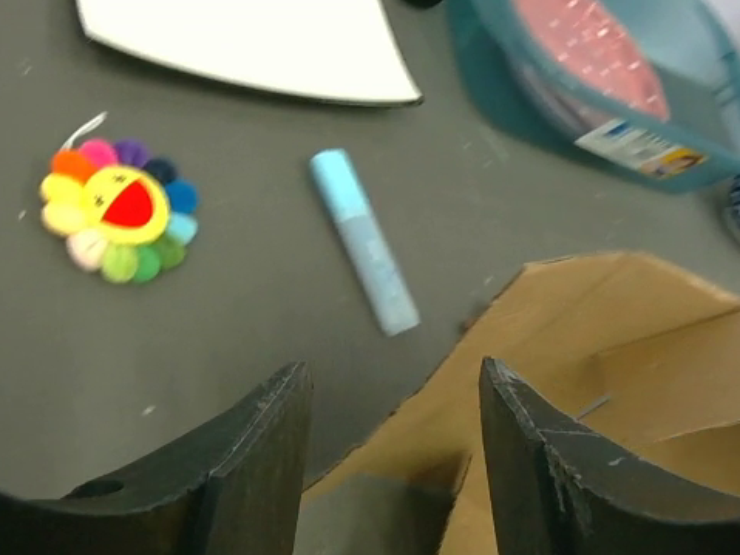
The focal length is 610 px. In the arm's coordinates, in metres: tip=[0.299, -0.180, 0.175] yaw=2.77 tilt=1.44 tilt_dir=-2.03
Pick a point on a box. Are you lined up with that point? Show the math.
Box: pixel (692, 377)
Going straight down, the gripper lands at: (208, 498)
Gap right in the picture ≈ 0.127 m
Gap up in the picture ≈ 0.028 m
Picture right, in the arm's axes = (cos(yaw), sin(yaw)) = (cos(2.77), sin(2.77)) = (-0.932, 0.363)
Picture up, in the arm's axes = (-sin(yaw), cos(yaw)) = (-0.363, -0.932)
Move = gap right * picture right + gap up * picture up = 0.127 * (-0.932, 0.363) + 0.028 * (-0.363, -0.932) = (-0.129, 0.020) m
New position = tip + move = (0.299, -0.180) + (-0.129, 0.020) = (0.170, -0.160) m
Distance to move = sqrt((-0.129)^2 + 0.020^2) = 0.131 m
Lined up (within 0.02 m)? 0.131 >= 0.02, so no
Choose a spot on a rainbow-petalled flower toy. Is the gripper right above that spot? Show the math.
Rainbow-petalled flower toy: pixel (119, 203)
Going straight down, the gripper lands at: (208, 498)
Gap right in the picture ≈ -0.068 m
Gap up in the picture ≈ 0.120 m
Picture right, in the arm's axes = (cos(yaw), sin(yaw)) = (cos(2.77), sin(2.77)) = (-0.932, 0.363)
Picture up, in the arm's axes = (-sin(yaw), cos(yaw)) = (-0.363, -0.932)
Move = gap right * picture right + gap up * picture up = -0.068 * (-0.932, 0.363) + 0.120 * (-0.363, -0.932) = (0.020, -0.137) m
New position = tip + move = (0.299, -0.180) + (0.020, -0.137) = (0.319, -0.317) m
Distance to move = sqrt(0.020^2 + (-0.137)^2) = 0.138 m
Lined up (within 0.02 m)? 0.138 >= 0.02, so no
